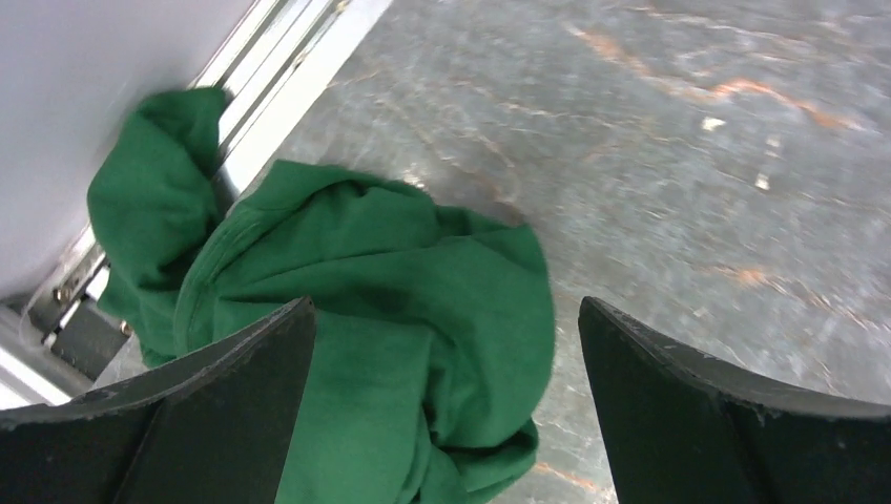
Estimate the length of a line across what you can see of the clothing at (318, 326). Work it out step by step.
True size ≈ 25.7 cm
Endpoints: (94, 227), (531, 421)
Apparent size = √((531 - 94)² + (421 - 227)²) = 478 px
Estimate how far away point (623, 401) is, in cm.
11.1
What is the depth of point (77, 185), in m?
0.27
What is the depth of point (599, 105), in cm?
26.1
